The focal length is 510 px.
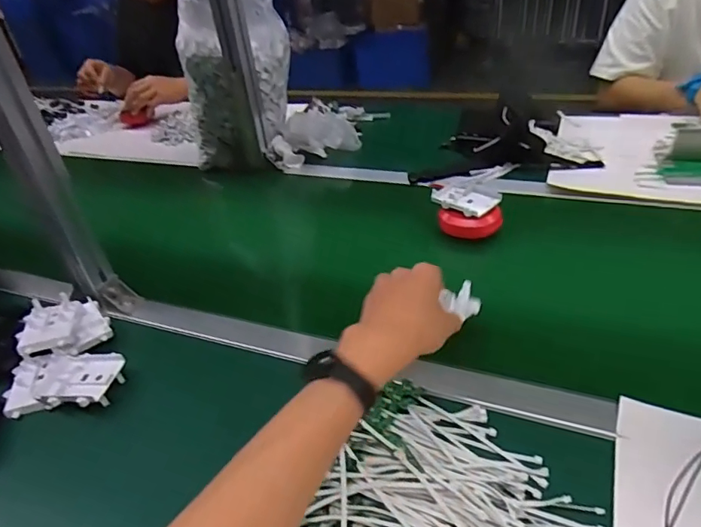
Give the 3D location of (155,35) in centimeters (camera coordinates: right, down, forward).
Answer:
(-56.9, -66.2, 148.3)

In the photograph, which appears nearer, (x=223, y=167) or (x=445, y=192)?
(x=445, y=192)

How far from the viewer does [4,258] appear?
78.7cm

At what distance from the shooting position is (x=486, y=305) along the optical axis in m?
0.761

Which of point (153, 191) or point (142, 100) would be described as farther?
point (153, 191)

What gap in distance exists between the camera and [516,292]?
75.6cm

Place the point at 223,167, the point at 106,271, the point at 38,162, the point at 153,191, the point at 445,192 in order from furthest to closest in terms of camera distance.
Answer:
the point at 153,191 > the point at 223,167 > the point at 445,192 > the point at 106,271 > the point at 38,162

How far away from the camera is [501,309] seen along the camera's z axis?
75.9 cm

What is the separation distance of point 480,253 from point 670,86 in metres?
0.665

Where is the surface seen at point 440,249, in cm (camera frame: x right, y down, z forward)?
(13.4, -2.0, 76.5)

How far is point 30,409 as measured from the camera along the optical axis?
538 mm

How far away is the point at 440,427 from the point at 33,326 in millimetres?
490

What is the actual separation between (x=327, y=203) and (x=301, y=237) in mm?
101

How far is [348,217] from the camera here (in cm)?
101.9

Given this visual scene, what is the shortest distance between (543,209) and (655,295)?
0.617 ft

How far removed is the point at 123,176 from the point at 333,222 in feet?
2.977

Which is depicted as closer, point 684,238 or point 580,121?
point 684,238

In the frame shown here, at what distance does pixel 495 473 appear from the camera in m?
0.429

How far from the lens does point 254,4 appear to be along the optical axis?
86.9 centimetres

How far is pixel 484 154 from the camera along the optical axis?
3.011 ft

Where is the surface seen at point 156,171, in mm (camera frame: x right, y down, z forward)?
(-633, -299, 1645)

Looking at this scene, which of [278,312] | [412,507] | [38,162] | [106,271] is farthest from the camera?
[278,312]

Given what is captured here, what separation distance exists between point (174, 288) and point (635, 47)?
1548 mm
